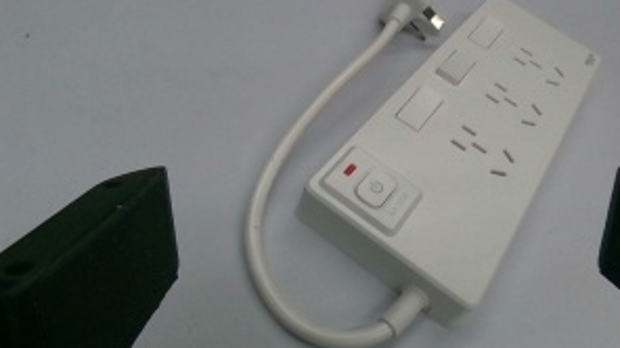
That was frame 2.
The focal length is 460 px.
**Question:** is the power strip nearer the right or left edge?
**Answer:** right

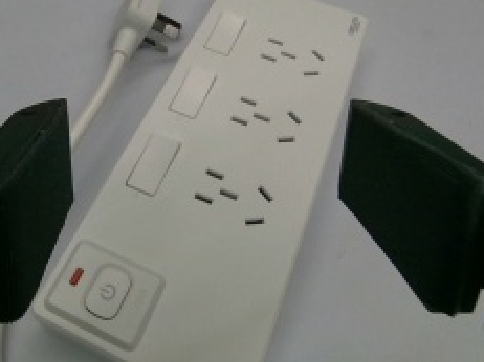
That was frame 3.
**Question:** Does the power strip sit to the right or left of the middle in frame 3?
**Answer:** left

